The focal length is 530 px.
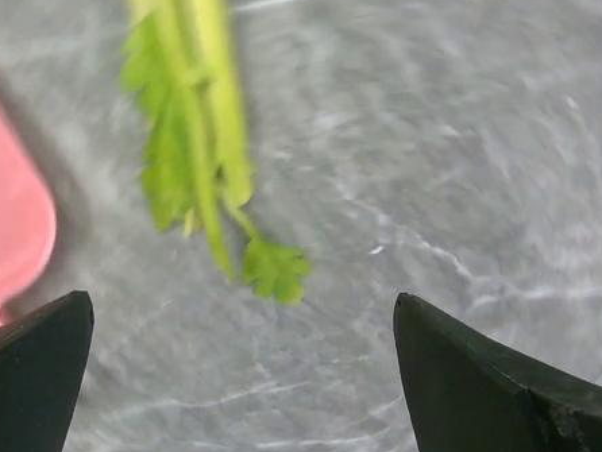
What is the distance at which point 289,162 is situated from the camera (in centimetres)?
31.0

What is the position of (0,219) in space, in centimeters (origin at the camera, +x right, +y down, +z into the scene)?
(-16.2, -0.4, 27.4)

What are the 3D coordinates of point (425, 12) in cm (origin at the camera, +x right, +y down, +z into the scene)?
(7.0, -12.0, 30.8)

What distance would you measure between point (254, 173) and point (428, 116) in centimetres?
11.0

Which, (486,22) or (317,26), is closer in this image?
(317,26)

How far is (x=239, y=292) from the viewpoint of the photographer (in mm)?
323

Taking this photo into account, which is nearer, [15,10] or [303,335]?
[15,10]

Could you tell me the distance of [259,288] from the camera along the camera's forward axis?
323mm

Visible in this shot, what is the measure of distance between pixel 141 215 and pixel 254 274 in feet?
0.24

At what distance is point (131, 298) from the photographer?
12.04 inches

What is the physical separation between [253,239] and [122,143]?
0.09 meters

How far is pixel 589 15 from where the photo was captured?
1.100ft

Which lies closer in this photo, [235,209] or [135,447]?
[235,209]

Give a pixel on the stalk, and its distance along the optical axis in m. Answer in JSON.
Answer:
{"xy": [178, 77], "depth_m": 0.249}

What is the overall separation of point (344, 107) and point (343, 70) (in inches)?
0.79

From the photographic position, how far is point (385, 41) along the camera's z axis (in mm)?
306

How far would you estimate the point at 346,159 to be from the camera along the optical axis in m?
0.32

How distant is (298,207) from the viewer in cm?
31.9
